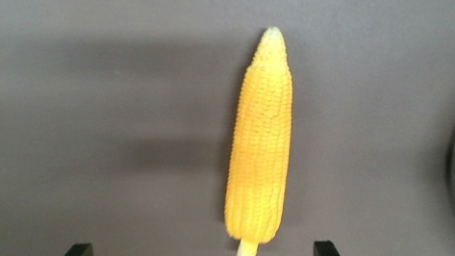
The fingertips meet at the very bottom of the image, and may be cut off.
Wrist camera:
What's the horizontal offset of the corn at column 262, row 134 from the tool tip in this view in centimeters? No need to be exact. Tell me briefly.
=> About 4 cm right, I think.
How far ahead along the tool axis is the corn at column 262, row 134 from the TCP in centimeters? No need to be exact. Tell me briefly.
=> Approximately 12 cm.
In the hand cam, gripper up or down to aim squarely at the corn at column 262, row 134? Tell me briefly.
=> Up.
